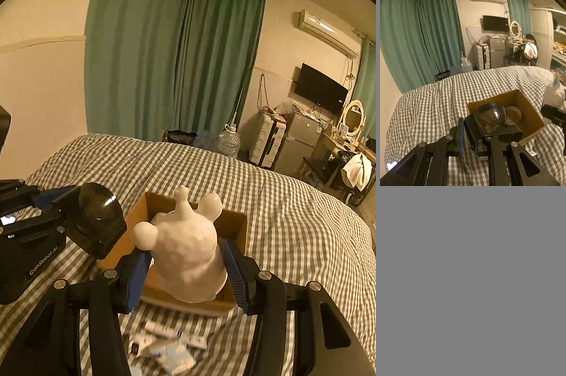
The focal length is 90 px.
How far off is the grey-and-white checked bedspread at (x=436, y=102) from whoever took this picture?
Approx. 0.42 meters
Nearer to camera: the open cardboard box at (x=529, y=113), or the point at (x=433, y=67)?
The open cardboard box at (x=529, y=113)
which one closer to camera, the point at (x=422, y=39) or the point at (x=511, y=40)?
The point at (x=422, y=39)
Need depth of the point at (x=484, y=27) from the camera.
Approx. 1.77 meters
